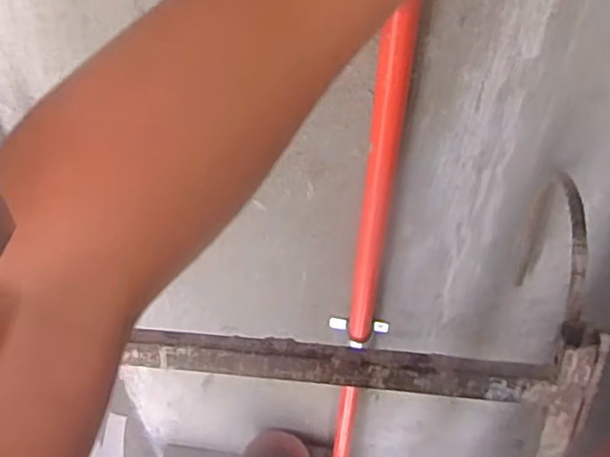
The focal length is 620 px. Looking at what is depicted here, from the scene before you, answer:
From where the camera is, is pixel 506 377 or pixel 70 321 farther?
pixel 506 377

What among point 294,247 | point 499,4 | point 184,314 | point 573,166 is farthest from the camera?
point 184,314

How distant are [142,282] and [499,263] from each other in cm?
47.9

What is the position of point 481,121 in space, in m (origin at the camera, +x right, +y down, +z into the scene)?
(0.142, -0.087, 0.507)

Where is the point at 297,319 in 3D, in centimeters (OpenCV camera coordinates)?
(-1.0, 10.8, 76.8)

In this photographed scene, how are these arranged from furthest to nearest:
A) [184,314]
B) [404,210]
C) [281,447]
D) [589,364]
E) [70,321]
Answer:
1. [281,447]
2. [184,314]
3. [404,210]
4. [589,364]
5. [70,321]

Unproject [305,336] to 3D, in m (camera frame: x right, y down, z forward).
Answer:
(-0.002, 0.132, 0.786)

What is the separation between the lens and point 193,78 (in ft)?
0.70

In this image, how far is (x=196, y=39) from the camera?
21.0 centimetres

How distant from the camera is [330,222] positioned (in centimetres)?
61.7

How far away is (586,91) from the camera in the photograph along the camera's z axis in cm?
47.5

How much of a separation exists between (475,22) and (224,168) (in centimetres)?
28.7

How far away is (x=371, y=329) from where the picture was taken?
75.9 centimetres

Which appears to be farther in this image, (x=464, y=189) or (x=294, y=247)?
(x=294, y=247)

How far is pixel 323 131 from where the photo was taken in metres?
0.53

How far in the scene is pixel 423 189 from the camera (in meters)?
0.57

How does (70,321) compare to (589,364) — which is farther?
(589,364)

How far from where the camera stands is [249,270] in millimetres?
703

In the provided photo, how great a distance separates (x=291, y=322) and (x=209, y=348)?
0.920 feet

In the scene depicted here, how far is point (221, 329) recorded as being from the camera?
31.58 inches

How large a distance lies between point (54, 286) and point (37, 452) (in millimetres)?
56

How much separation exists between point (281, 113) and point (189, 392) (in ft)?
2.74

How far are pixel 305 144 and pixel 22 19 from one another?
0.26 metres
